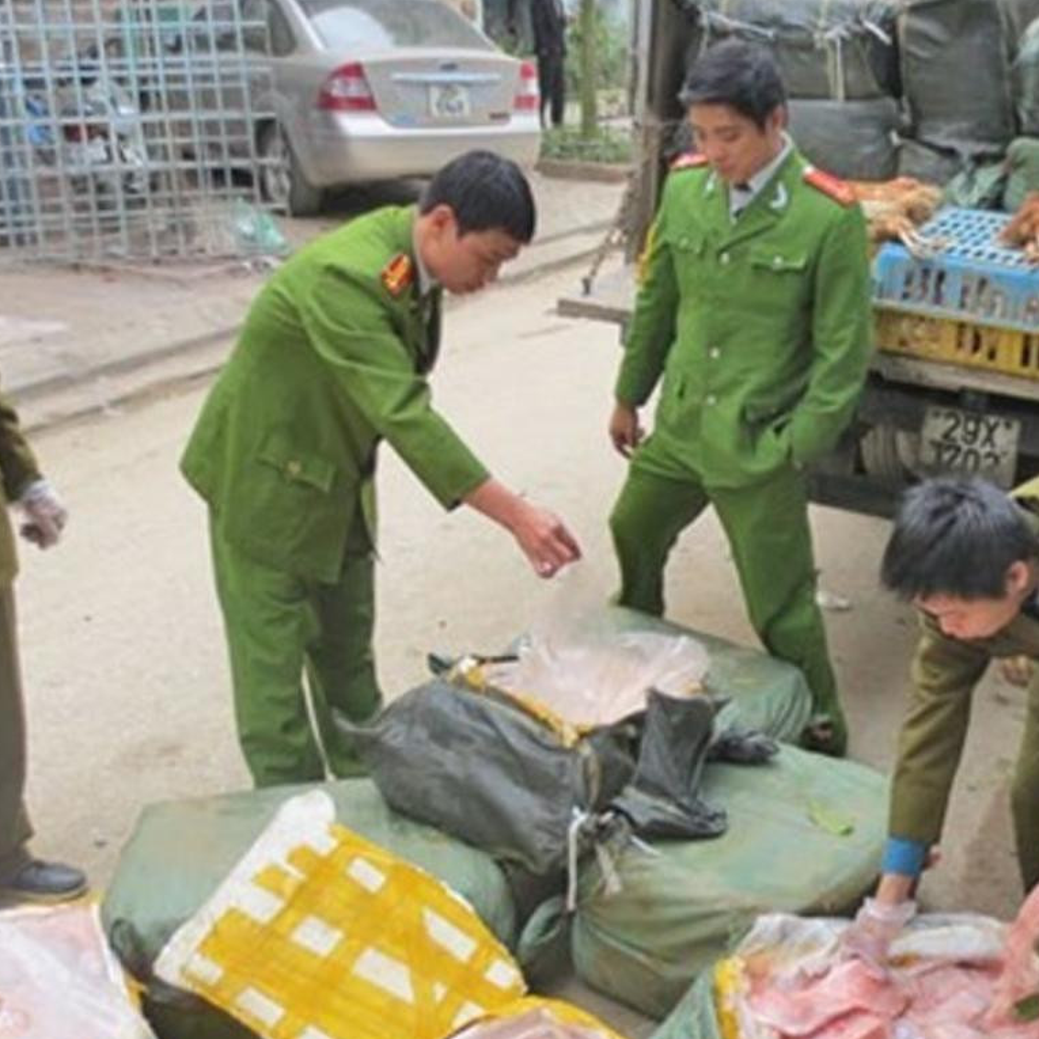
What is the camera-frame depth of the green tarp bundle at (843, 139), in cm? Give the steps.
Opposite edges: (791, 137), (899, 137)
True span across the line of sight ≈ 31.2 cm
Span in the image = 899 - 791 = 108 px
Focal length ≈ 1470 px
Depth = focal length · true span / span in the image = 1470 · 31.2 / 108 = 424.7 cm
